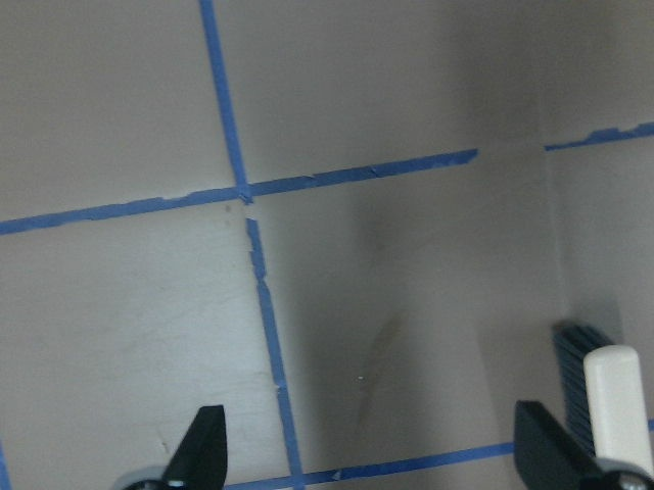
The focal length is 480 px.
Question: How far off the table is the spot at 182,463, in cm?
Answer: Roughly 26.9 cm.

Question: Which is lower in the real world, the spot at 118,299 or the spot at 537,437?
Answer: The spot at 118,299.

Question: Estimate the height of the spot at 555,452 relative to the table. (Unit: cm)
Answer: Roughly 26.7 cm.

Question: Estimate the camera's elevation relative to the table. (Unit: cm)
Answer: Roughly 37.4 cm.

